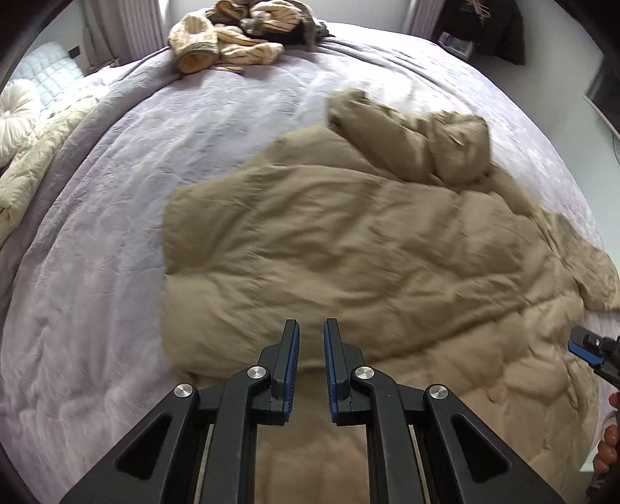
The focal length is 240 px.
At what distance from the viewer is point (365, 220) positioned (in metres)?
0.195

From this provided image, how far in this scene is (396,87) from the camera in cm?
39.9

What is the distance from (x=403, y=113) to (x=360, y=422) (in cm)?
35.5

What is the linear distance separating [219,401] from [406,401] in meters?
0.060

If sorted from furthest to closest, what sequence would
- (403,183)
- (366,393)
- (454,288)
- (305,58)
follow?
(305,58), (403,183), (454,288), (366,393)

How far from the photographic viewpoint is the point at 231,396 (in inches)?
2.42

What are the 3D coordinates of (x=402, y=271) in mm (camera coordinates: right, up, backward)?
(72, -5, -182)

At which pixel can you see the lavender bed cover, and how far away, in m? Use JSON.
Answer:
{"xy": [116, 232], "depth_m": 0.228}

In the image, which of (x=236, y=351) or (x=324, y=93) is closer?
(x=236, y=351)

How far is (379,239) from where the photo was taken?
19.0cm

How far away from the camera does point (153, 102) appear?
0.351m

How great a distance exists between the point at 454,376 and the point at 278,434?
0.147 metres

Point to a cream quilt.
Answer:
[30, 170]

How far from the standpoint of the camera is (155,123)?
32.0cm

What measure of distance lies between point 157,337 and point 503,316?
0.339 meters

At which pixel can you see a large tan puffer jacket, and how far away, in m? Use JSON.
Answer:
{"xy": [348, 240], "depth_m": 0.186}

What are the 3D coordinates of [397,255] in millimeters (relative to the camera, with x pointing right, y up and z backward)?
(70, 8, -186)

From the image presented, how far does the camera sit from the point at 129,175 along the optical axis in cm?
26.7

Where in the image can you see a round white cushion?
[15,113]

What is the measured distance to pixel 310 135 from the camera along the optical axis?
0.220 metres

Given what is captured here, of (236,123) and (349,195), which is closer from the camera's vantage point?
(349,195)
